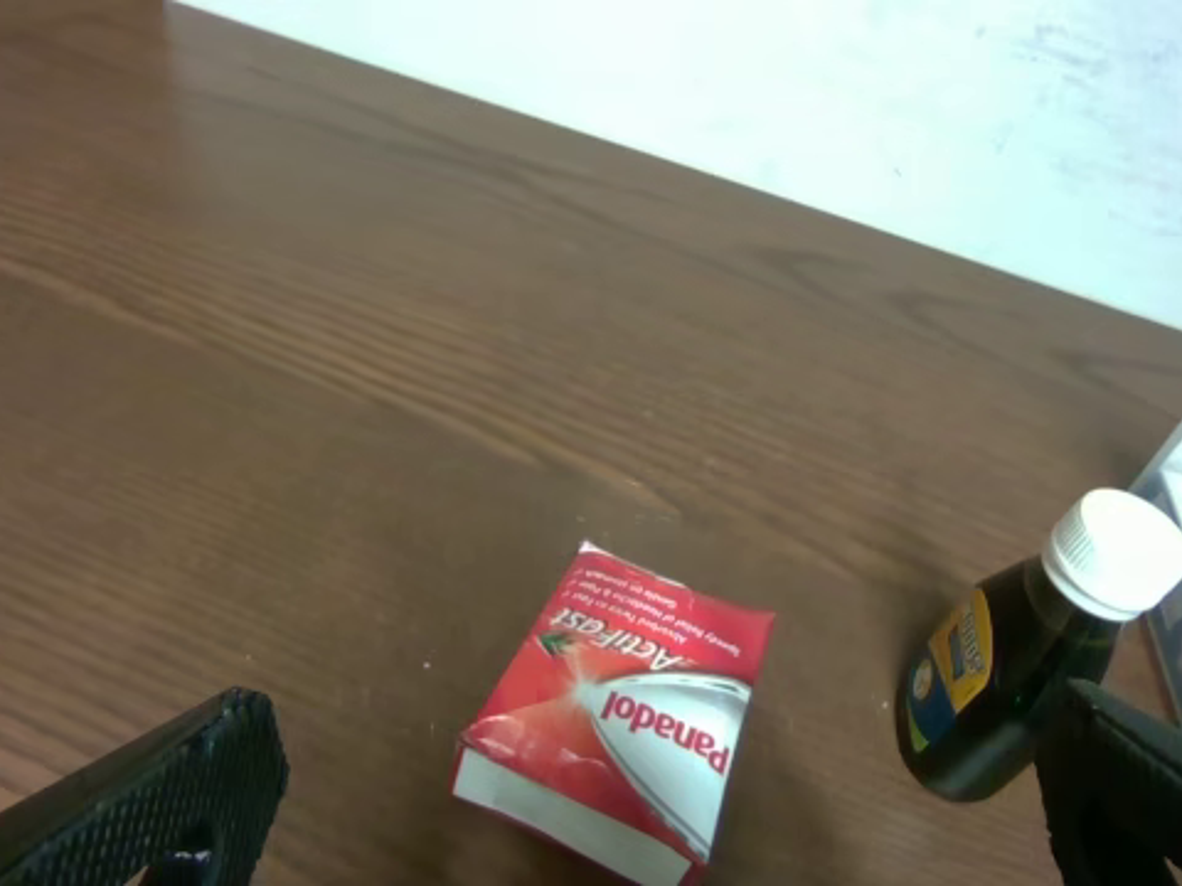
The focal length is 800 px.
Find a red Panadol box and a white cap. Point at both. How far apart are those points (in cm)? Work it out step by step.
Red Panadol box: pixel (599, 742), depth ~ 21.7 cm
White cap: pixel (1119, 557), depth ~ 20.3 cm
Gap across the image ~ 14.3 cm
Depth gap = 21.7 - 20.3 = 1.4 cm
Straight-line distance = sqrt(gap across the image**2 + depth gap**2) = sqrt(14.3**2 + 1.4**2) = 14.4 cm
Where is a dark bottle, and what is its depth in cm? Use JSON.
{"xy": [1025, 638], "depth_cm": 22.3}
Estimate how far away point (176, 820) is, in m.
0.08
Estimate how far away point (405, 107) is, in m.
0.57
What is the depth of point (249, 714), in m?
0.09
